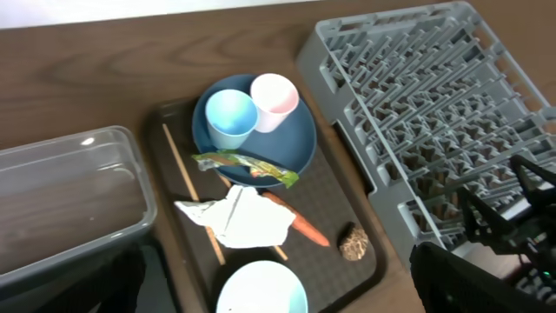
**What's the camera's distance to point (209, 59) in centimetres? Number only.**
54.4

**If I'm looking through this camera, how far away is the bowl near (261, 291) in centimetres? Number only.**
40.2

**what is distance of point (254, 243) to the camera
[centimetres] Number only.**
42.0

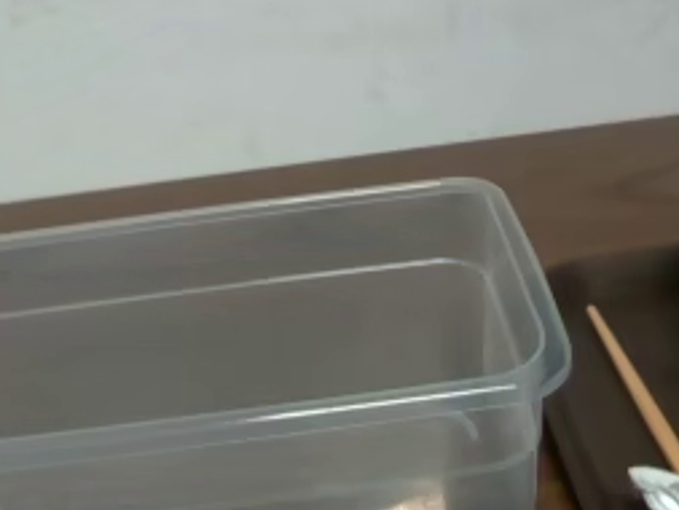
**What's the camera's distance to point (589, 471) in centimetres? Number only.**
32.5

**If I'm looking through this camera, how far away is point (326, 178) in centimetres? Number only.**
60.8

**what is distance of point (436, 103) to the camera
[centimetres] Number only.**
61.4

